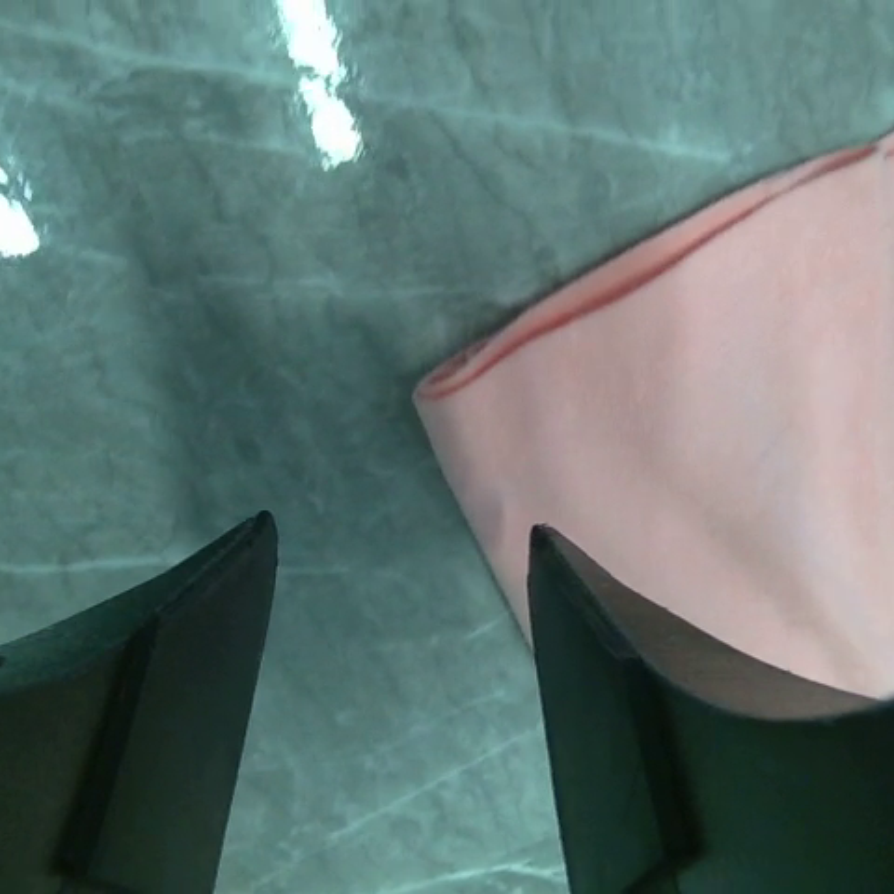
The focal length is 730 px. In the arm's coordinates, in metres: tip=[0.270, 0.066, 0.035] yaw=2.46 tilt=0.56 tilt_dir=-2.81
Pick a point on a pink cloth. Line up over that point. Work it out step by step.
Pink cloth: at (764, 414)
Spot straight below the gripper: (369, 483)
Gap right in the image ~ 0.107 m
Gap up in the image ~ 0.008 m
Image right, in the arm's axes = (cos(yaw), sin(yaw)) = (cos(2.46), sin(2.46)) = (-0.777, 0.630)
Image up, in the arm's axes = (-sin(yaw), cos(yaw)) = (-0.630, -0.777)
Move = gap right * image right + gap up * image up = 0.107 * (-0.777, 0.630) + 0.008 * (-0.630, -0.777) = (-0.088, 0.061) m
Goal = tip + move = (0.270, 0.066) + (-0.088, 0.061) = (0.182, 0.127) m
Length of the move = sqrt((-0.088)**2 + 0.061**2) = 0.107 m
Lined up before moving (within 0.02 m)? 0.107 >= 0.02, so no
